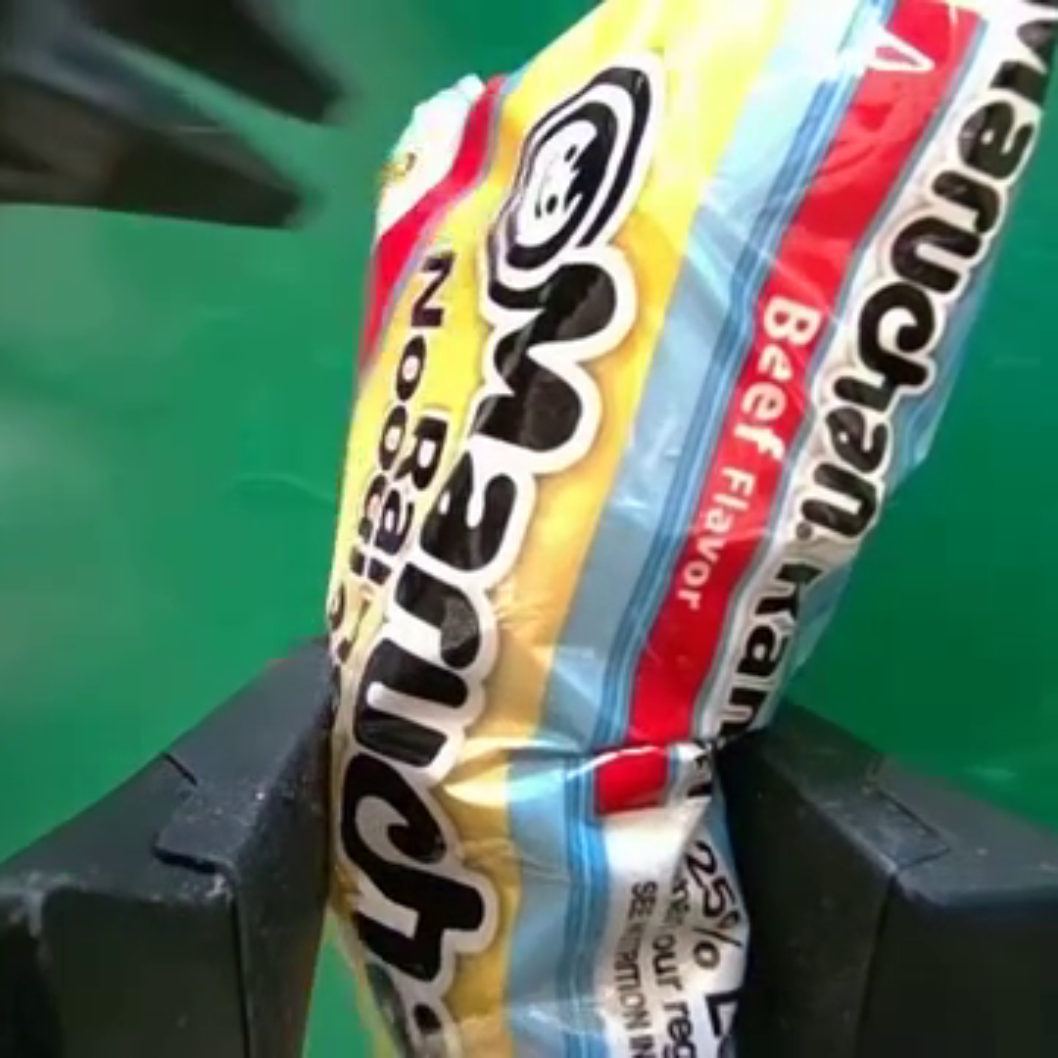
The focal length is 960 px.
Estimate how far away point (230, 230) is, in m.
0.256
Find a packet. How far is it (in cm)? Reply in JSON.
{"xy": [506, 733], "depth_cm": 7.4}
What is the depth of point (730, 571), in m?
0.071
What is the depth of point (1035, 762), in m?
0.112
